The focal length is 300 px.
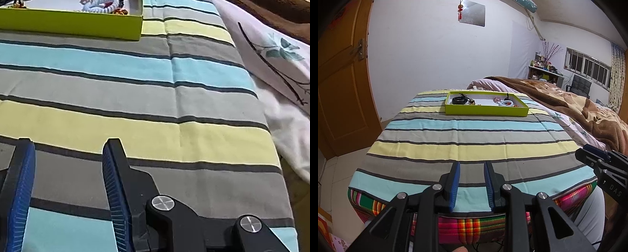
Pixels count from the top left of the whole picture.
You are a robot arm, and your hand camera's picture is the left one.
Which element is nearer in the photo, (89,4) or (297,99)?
(89,4)

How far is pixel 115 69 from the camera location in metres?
0.310

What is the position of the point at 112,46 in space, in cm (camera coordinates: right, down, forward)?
(-4.9, -9.5, 34.3)

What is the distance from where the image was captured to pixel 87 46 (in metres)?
0.335

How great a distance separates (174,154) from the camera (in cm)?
24.1

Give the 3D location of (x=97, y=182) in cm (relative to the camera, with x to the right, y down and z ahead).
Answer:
(-3.9, 4.1, 20.8)

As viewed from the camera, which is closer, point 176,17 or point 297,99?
point 176,17

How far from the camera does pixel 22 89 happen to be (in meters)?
0.263

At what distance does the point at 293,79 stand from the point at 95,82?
0.374 meters

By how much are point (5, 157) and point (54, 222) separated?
0.223 ft

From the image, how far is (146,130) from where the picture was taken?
0.839ft

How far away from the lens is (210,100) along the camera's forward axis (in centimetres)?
29.7

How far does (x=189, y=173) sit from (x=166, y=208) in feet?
0.485

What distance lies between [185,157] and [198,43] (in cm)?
18.4

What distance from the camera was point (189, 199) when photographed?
0.695 feet

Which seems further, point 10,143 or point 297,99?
point 297,99

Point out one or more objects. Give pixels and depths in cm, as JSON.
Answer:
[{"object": "striped cloth", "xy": [49, 87], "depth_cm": 27.2}]

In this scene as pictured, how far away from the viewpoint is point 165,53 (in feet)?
1.144
